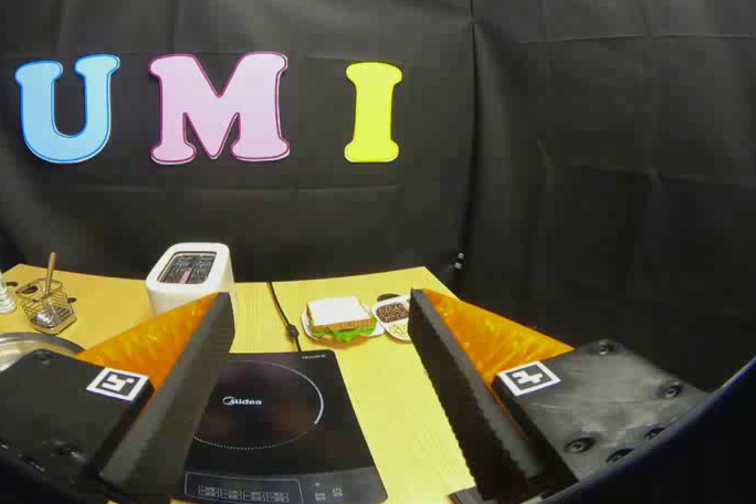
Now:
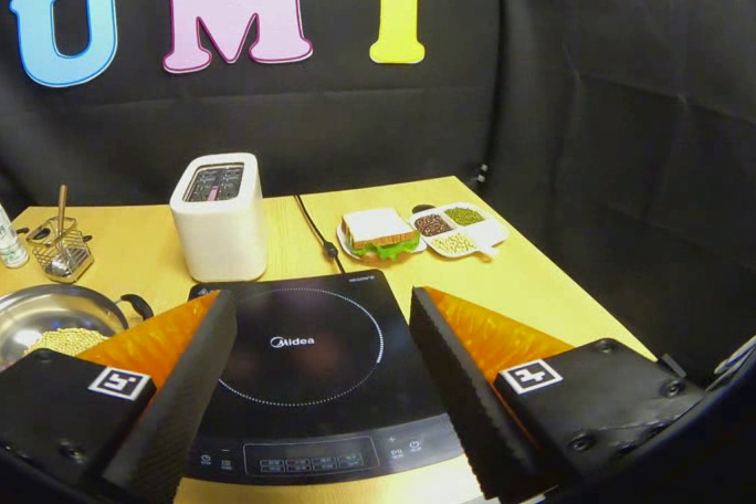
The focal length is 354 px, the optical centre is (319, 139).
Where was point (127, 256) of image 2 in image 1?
[105, 323]
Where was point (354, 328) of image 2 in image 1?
[299, 395]
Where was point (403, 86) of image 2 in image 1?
[378, 183]
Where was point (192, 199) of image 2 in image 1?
[166, 280]
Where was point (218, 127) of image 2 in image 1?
[198, 216]
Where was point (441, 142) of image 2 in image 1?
[415, 233]
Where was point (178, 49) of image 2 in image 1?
[165, 141]
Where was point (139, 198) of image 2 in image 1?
[121, 271]
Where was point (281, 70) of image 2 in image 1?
[260, 167]
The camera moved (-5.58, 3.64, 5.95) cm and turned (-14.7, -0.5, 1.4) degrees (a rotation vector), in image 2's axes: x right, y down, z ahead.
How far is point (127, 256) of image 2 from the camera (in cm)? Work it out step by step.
In image 1: (105, 323)
Lens distortion: too large to triangulate
Depth by eye ~ 55.7 cm
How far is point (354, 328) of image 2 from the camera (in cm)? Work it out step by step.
In image 1: (299, 395)
Lens distortion: too large to triangulate
Depth by eye ~ 34.6 cm
